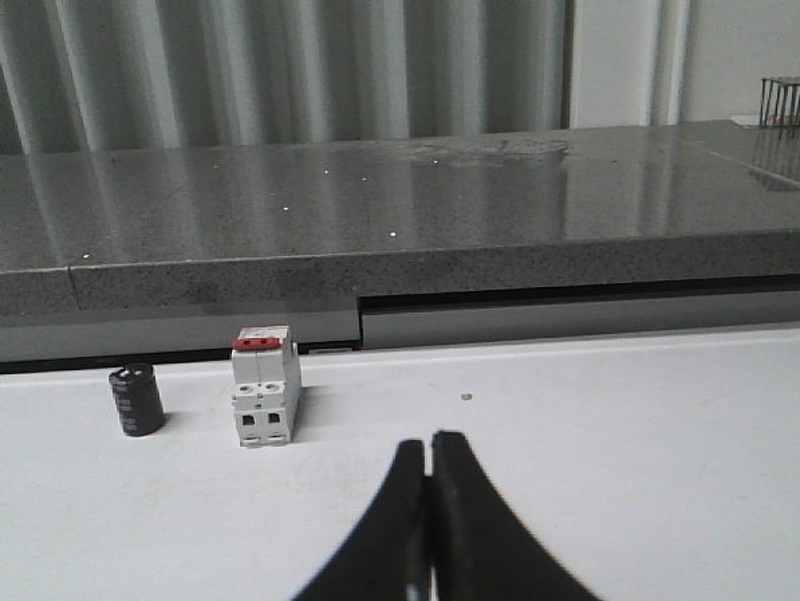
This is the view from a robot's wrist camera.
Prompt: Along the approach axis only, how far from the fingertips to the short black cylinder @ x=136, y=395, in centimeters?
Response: 32.0 centimeters

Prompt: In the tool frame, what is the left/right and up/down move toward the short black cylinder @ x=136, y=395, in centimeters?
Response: left: 21.0 centimeters, then down: 15.3 centimeters

